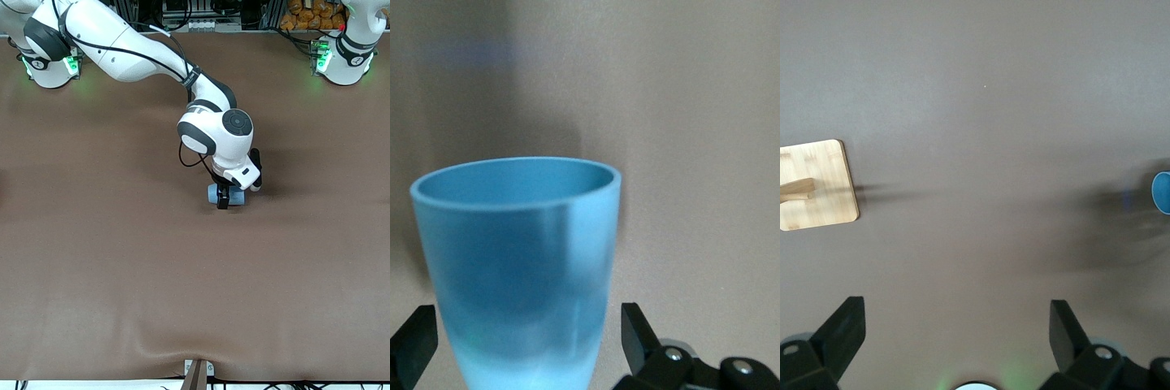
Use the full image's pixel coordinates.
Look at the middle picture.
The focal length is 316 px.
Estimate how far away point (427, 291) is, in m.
0.168
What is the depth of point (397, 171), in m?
0.155
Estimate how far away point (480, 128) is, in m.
0.154
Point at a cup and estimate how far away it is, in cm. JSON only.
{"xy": [520, 269], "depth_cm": 10.7}
